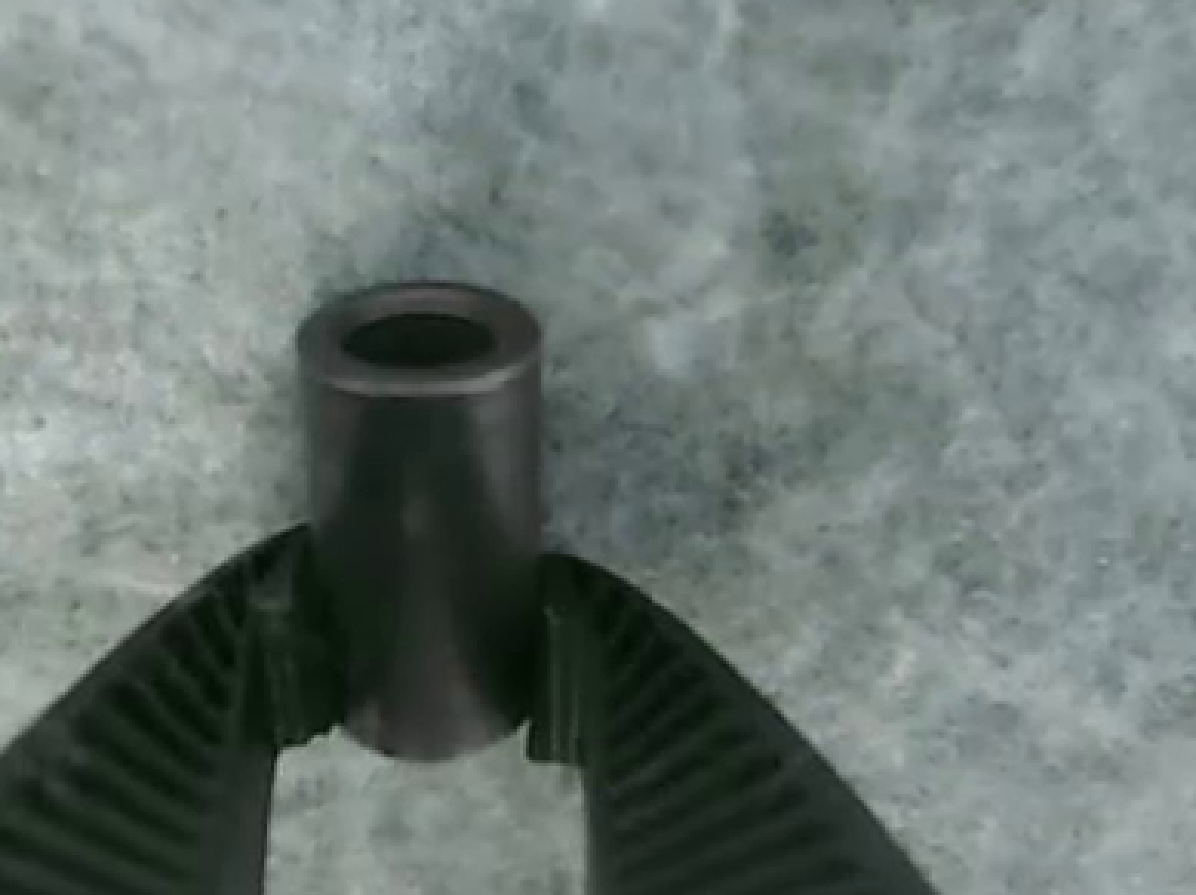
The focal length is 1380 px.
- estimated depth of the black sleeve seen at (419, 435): 10.2 centimetres
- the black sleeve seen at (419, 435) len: 3.9 centimetres
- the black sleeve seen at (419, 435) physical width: 1.9 centimetres
